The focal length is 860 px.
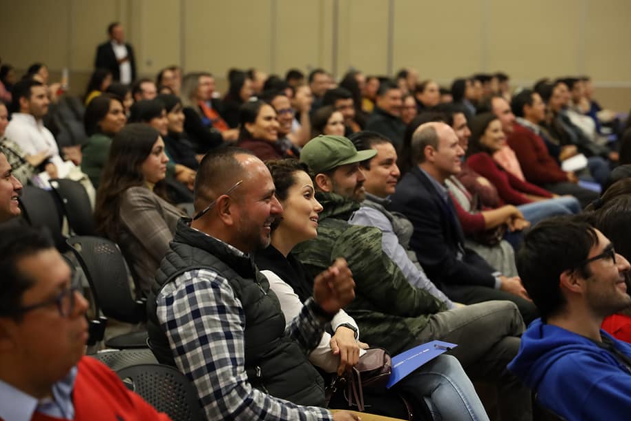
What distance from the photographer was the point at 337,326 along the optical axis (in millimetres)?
2642

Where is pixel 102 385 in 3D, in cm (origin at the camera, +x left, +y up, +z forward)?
(42, -34, 167)

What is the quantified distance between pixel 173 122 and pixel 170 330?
13.3 ft

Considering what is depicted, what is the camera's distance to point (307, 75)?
12.4m

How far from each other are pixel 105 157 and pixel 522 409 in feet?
9.11

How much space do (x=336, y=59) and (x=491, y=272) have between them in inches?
341

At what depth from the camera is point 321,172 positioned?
11.0 ft

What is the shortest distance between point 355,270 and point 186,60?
32.6ft

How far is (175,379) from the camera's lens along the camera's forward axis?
1.95 meters

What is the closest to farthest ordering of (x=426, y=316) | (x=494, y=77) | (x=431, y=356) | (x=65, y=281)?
1. (x=65, y=281)
2. (x=431, y=356)
3. (x=426, y=316)
4. (x=494, y=77)

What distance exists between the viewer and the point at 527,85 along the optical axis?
12.5 meters

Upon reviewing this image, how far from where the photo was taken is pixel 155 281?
216 centimetres

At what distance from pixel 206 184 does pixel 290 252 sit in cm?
55

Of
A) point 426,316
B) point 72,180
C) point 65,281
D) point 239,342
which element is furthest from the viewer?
point 72,180

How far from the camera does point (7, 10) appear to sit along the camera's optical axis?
11.8 m

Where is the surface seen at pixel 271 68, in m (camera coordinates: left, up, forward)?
(0.64, 2.06, 12.46)

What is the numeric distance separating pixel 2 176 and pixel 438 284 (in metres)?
2.05

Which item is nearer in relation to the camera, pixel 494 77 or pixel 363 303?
pixel 363 303

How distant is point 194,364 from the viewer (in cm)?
201

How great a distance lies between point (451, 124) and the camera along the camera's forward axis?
5339mm

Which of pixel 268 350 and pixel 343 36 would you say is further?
pixel 343 36

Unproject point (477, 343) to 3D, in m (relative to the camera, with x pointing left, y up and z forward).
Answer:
(-0.59, -0.48, 3.12)

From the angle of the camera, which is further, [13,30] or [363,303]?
[13,30]
